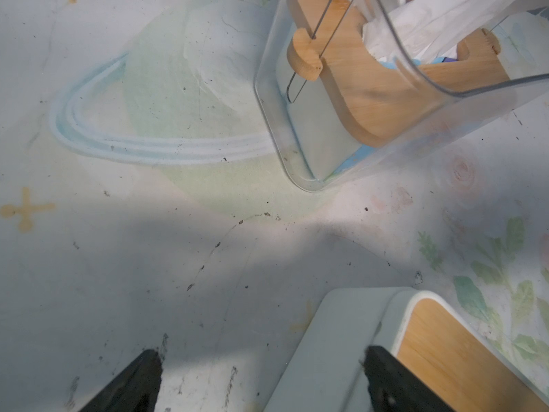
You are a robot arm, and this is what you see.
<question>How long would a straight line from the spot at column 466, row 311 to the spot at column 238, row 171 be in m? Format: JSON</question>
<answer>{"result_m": 0.241}</answer>
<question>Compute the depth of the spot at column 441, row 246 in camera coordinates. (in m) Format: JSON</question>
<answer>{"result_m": 0.229}</answer>
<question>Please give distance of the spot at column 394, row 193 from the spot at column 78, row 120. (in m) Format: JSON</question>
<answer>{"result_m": 0.256}</answer>
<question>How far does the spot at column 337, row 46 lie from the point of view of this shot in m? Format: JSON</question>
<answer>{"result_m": 0.130}</answer>
